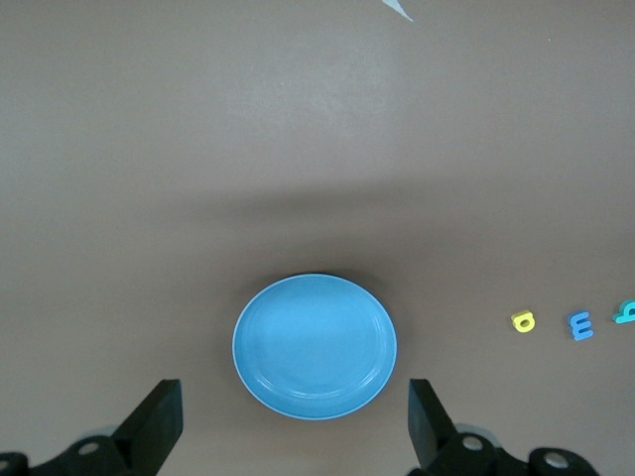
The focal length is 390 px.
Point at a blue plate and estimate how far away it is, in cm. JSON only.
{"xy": [316, 341], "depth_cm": 48.0}
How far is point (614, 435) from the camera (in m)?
0.525
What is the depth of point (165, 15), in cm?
39.4
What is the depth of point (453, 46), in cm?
40.1
